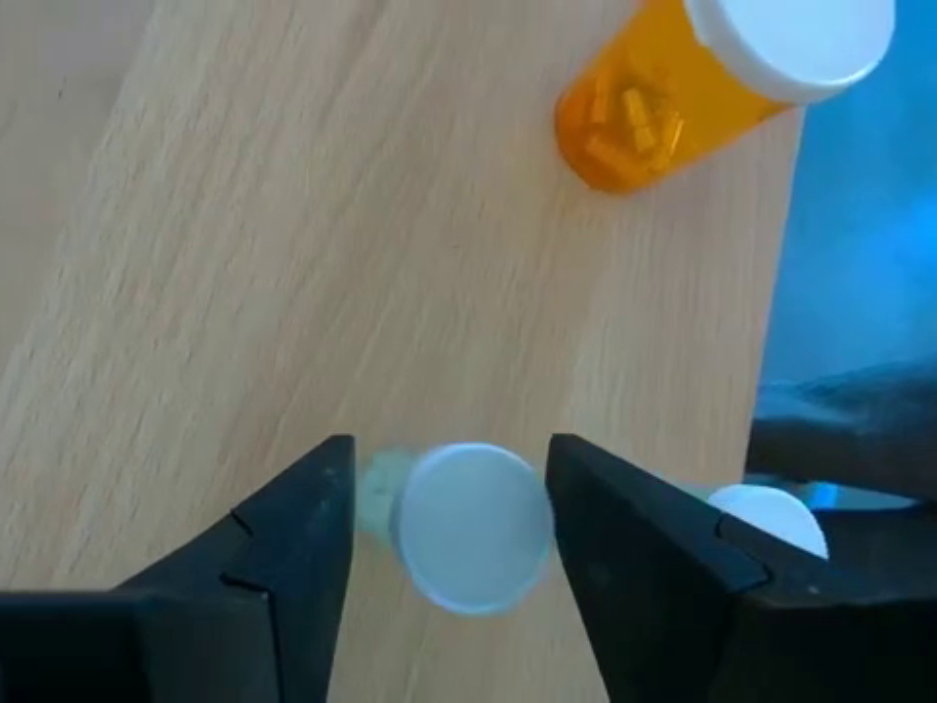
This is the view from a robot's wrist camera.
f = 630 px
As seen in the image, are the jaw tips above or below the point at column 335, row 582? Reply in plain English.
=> The jaw tips appear above the point at column 335, row 582 in the image.
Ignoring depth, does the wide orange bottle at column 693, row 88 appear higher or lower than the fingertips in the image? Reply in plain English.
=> In the image, the wide orange bottle at column 693, row 88 appears higher than the fingertips.
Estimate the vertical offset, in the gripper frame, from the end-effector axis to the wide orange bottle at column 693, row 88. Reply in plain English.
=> The end-effector-frame vertical offset from the gripper line to the wide orange bottle at column 693, row 88 comes out to 6.4cm up.
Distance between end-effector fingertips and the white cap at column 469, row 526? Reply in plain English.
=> Distance from the fingertips to the white cap at column 469, row 526: 1.6cm.
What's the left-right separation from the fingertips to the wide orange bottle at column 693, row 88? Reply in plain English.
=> Laterally, the wide orange bottle at column 693, row 88 lies away from the gripper tips by 5.7cm to the right.
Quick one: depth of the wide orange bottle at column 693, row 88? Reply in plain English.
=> The camera is separated from the wide orange bottle at column 693, row 88 by 13.7cm.
